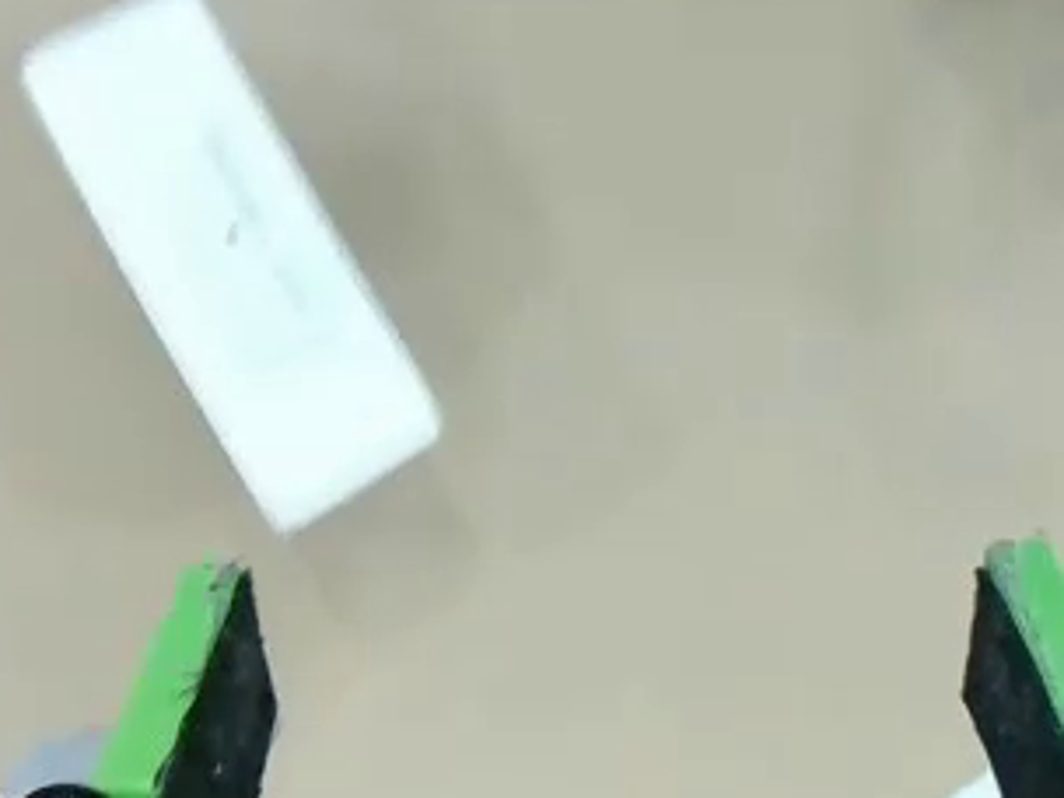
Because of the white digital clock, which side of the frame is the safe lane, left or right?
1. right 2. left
1. right
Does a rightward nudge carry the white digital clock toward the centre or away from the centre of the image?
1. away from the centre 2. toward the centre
2. toward the centre
